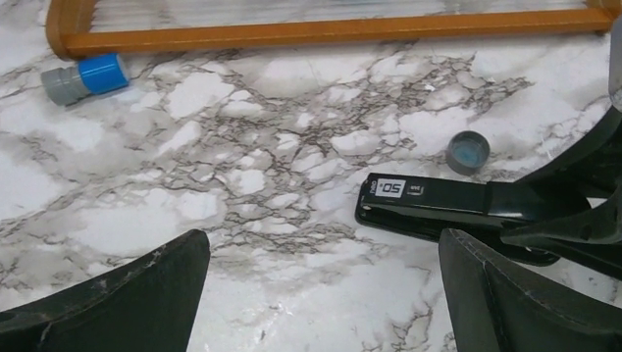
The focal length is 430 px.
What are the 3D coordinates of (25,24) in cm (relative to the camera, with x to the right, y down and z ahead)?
(-26.9, -14.4, 42.5)

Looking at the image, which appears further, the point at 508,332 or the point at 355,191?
the point at 355,191

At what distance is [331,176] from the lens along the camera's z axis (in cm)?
34.0

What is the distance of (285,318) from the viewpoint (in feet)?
0.990

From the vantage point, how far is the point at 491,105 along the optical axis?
0.351 meters

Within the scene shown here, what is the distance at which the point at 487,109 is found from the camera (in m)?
0.350

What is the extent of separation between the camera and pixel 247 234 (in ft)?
1.074

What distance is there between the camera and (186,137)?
364 millimetres

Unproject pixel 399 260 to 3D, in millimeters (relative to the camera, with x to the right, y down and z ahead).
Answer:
(66, 62, 310)

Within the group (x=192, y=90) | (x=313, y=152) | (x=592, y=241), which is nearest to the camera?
(x=592, y=241)

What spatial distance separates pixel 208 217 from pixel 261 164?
0.059 meters

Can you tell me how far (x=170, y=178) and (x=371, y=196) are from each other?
0.165 meters

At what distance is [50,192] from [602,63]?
1.582ft

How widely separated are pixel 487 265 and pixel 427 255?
21.2 cm

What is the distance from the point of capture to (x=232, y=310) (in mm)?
307

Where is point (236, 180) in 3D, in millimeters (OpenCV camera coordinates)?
(-58, 4, 345)

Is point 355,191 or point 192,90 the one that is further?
point 192,90

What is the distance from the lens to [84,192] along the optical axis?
1.157 ft

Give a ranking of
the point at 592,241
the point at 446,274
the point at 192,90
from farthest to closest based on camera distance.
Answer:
the point at 192,90 → the point at 592,241 → the point at 446,274

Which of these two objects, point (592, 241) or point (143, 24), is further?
point (143, 24)

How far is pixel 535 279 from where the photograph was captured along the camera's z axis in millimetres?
94

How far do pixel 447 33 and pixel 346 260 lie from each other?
211 mm

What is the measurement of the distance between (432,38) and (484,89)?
0.069m
